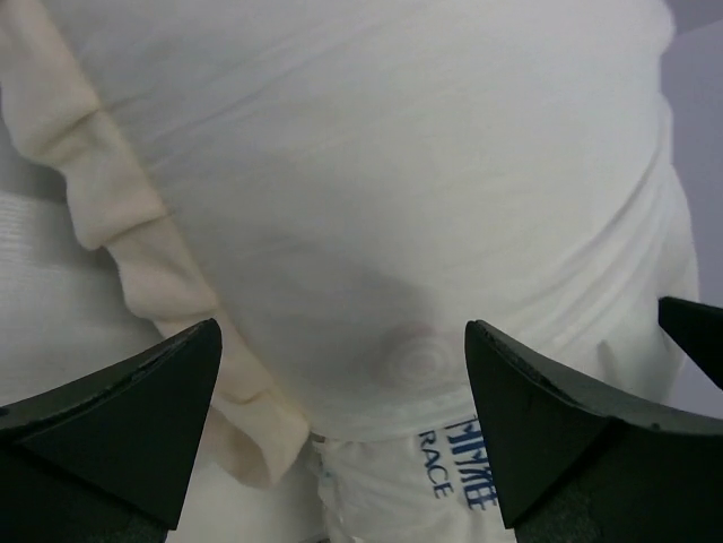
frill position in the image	124,226
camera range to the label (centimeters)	21.1
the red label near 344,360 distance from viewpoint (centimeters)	not in this picture
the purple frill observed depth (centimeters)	purple frill not found
